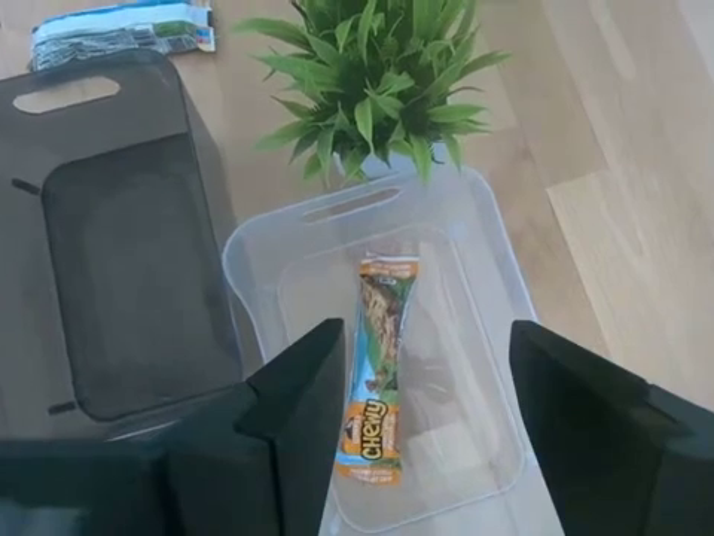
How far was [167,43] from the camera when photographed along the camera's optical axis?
0.335 m

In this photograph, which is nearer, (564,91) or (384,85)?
(384,85)

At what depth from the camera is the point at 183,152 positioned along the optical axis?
0.322 metres

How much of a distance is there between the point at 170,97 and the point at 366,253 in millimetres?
150

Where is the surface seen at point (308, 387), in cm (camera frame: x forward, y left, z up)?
(7.4, 0.7, -1.8)

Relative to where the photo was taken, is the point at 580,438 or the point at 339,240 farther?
the point at 339,240

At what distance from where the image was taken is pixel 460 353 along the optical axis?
0.298 m

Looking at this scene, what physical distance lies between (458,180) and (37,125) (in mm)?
256

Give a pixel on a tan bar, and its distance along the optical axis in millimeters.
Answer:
[378, 371], 272 millimeters

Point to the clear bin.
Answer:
[478,255]

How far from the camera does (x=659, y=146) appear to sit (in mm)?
318

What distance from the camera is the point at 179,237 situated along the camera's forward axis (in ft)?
1.020

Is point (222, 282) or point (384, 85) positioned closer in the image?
point (384, 85)

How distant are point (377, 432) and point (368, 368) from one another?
3.5 cm

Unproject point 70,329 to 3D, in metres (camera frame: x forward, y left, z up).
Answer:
(0.302, 0.178, -0.039)

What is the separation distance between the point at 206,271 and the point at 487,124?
0.692 feet

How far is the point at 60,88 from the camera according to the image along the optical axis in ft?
0.863

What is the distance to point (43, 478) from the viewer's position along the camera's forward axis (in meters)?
0.035

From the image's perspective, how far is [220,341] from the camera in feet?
0.982
